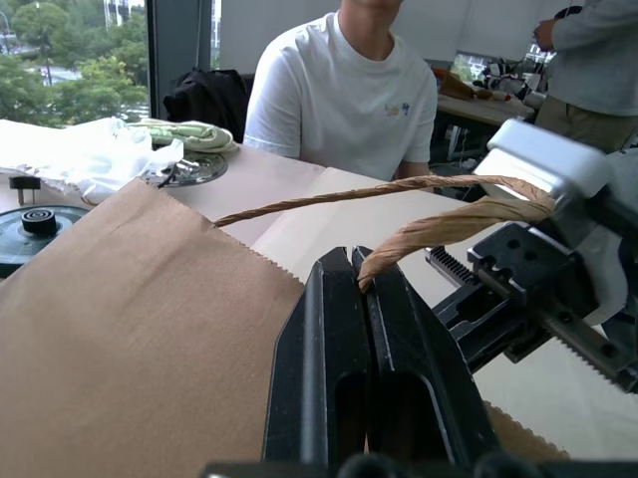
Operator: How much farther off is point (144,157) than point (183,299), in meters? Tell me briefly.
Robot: Point (144,157) is more remote from the camera than point (183,299) by 0.397 metres.
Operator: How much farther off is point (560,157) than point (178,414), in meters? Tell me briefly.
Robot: Point (560,157) is more remote from the camera than point (178,414) by 0.028 metres.
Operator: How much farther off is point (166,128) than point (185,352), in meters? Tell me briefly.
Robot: Point (166,128) is more remote from the camera than point (185,352) by 0.560 metres.
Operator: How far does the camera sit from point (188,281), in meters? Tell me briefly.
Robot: Measured from the camera, point (188,281) is 0.122 metres away.
